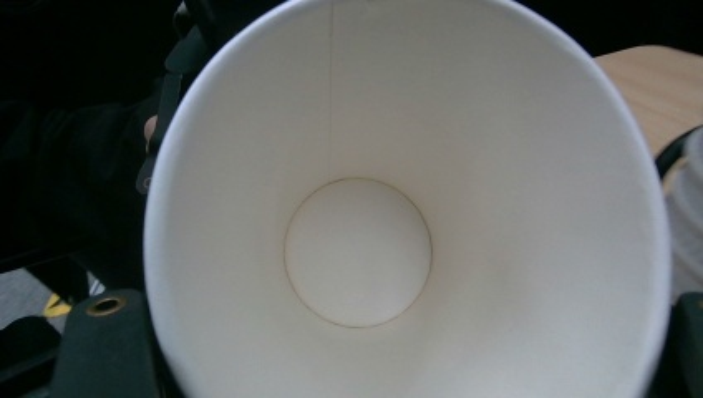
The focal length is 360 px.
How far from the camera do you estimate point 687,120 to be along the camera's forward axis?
0.35 metres

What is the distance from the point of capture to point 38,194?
0.31 metres

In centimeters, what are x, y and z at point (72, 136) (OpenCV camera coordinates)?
(-23.1, -5.1, 29.6)

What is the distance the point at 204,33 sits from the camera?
0.483 feet

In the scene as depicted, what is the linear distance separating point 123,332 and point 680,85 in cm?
56.0

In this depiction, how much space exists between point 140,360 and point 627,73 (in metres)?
0.58

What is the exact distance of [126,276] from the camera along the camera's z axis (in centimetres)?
42.7

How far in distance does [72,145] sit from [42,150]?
24 millimetres

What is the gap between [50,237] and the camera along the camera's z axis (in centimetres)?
34.5

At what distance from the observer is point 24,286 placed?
4.261 feet

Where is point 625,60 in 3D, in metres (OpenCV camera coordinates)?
(0.373, -0.187, 0.484)

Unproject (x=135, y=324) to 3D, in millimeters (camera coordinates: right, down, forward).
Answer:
(-35, 20, 58)

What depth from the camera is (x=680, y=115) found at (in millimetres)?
361

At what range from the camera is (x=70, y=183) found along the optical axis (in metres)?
0.31

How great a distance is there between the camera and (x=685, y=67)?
0.44m
